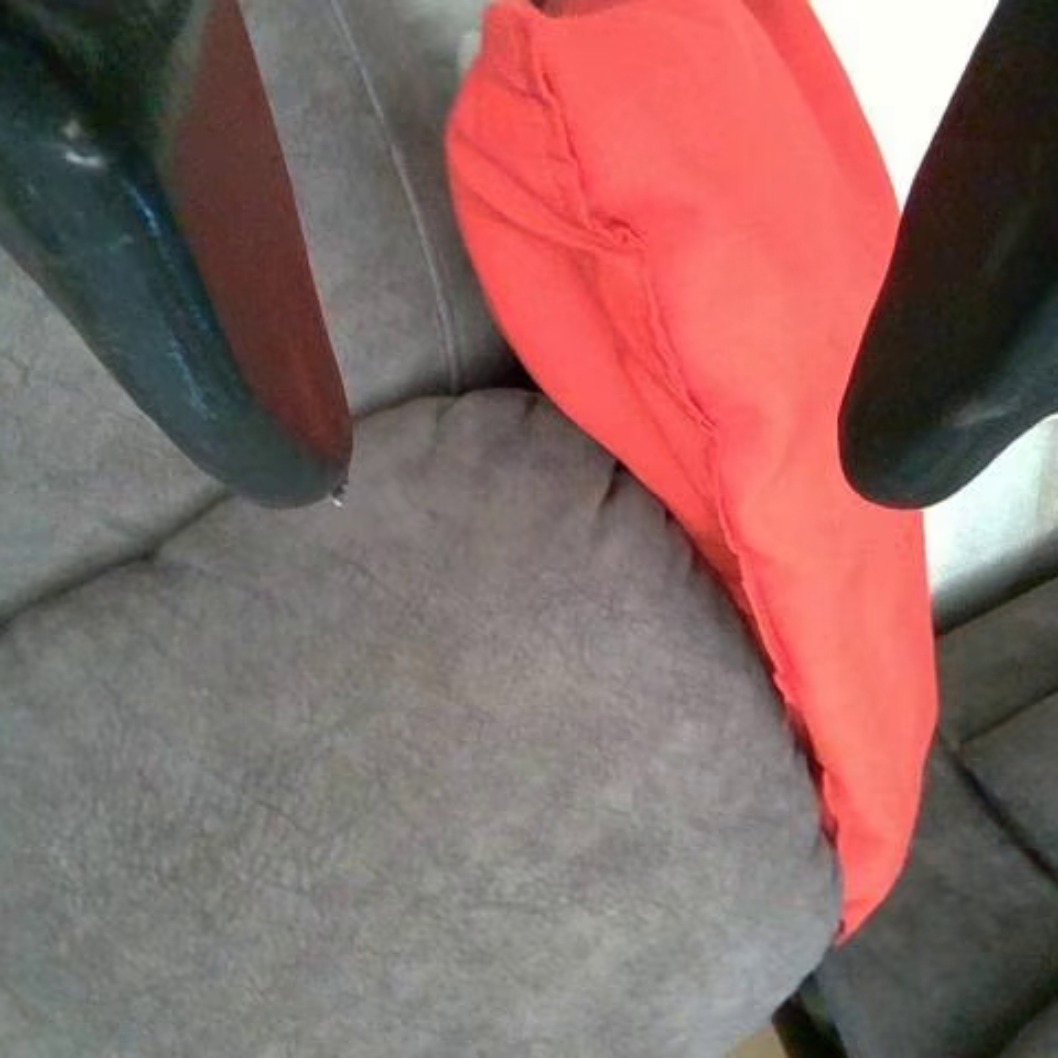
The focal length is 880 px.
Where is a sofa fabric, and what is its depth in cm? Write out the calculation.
Pixel: (977, 942)
Endpoints: (831, 1015), (1023, 853)
Apparent size = sqrt((1023 - 831)^2 + (1015 - 853)^2) = 251 px
Real size: about 23.6 cm
Distance = focal length * real size / apparent size = 880 * 23.6 / 251 = 82.7 cm
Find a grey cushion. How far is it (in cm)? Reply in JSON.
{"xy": [424, 770], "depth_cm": 25.2}
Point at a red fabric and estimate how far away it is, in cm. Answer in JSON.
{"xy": [677, 208], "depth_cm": 19.6}
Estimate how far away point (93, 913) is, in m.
0.25
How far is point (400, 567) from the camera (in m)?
0.26
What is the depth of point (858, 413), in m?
0.10
